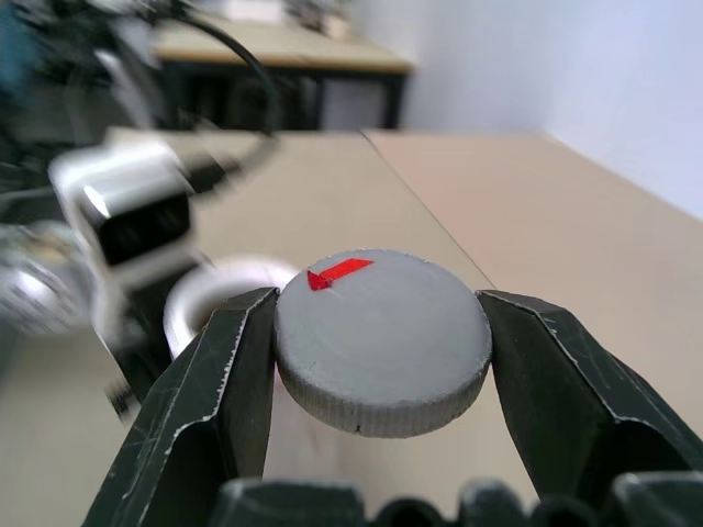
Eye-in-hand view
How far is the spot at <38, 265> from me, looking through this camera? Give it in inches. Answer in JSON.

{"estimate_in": 9.5}

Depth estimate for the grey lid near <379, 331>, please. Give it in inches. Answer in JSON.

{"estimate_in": 3.6}

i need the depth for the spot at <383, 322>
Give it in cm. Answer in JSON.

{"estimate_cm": 9.5}

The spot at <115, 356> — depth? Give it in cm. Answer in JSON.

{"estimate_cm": 20.2}

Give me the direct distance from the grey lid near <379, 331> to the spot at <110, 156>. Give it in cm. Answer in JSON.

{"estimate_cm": 14.2}

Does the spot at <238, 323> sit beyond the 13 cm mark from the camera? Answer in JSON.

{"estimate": false}

